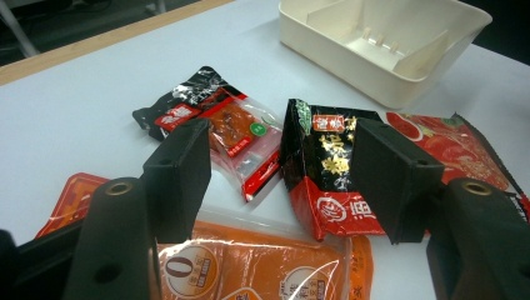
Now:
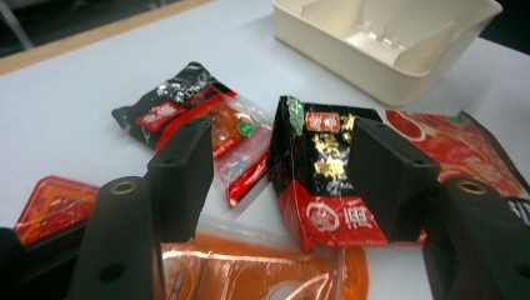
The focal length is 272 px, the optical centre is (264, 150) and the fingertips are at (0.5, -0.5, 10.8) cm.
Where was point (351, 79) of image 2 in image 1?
[353, 83]
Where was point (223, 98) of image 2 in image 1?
[234, 100]
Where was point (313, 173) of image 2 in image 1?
[321, 170]
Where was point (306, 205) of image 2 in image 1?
[317, 199]
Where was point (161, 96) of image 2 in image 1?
[177, 99]
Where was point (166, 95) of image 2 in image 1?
[181, 98]
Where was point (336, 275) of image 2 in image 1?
[345, 261]
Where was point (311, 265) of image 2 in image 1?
[323, 252]
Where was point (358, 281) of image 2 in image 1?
[364, 266]
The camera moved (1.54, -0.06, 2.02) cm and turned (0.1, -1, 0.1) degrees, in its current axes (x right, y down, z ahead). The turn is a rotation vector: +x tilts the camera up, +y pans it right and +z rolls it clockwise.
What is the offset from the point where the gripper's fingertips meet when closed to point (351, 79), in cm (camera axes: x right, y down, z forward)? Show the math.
In image 1: (353, 83)
Lens distortion: small
Corrected for the turn = (353, 83) rotated by (-0.1, 1, -0.1) degrees = (358, 83)
Shift in x = 358 − 351 = 7 px, too small to triangulate
Estimated depth ≈ 32.6 cm
Right of the camera = (x − centre x) × depth / focal length = (351 − 264) × 32.6 / 272 = 10.4 cm
Down from the camera = (y − centre y) × depth / focal length = (79 − 150) × 32.6 / 272 = -8.5 cm
From the fingertips = (right, down, depth) − fingertips = (10.4, -8.5, 32.6) − (0.5, -0.5, 10.8) = (9.9, -8.0, 21.8) cm
Between the fingers? no
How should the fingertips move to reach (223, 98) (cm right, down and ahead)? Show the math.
In image 1: (234, 100)
Lens distortion: small
Corrected for the turn = (234, 100) rotated by (-0.1, 1, -0.1) degrees = (239, 101)
Shift in x = 239 − 223 = 16 px
Pixels from centre = 239 − 264 = -25 px
Depth = (focal length × move right − pixels from centre × move ahead) / shift = (272 × 1.54 − (-25) × 2.02) / 16 = (418.88 − (-50.5)) / 16 = 469.38 / 16 = 29.3 cm
Right of the camera = (x − centre x) × depth / focal length = (223 − 264) × 29.3 / 272 = -4.4 cm
Down from the camera = (y − centre y) × depth / focal length = (98 − 150) × 29.3 / 272 = -5.6 cm
From the fingertips = (right, down, depth) − fingertips = (-4.4, -5.6, 29.3) − (0.5, -0.5, 10.8) = (-4.9, -5.1, 18.5) cm
Between the fingers? no
